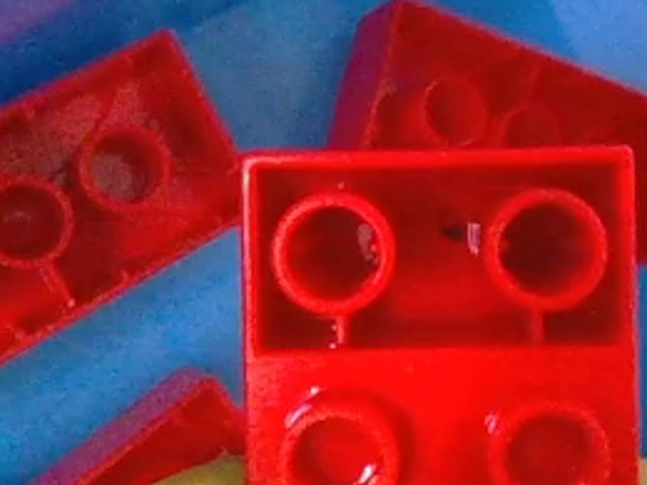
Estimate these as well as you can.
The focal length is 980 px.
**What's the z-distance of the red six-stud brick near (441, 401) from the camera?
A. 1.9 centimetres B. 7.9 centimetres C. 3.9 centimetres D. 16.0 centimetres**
B.

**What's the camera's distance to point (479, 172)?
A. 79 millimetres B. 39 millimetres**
A.

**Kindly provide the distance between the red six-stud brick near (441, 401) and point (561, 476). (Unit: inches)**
0.4 inches

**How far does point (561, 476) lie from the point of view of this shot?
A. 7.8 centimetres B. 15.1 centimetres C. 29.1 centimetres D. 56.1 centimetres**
A.

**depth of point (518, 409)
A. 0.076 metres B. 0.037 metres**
A.

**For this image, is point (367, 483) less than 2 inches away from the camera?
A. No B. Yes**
A.

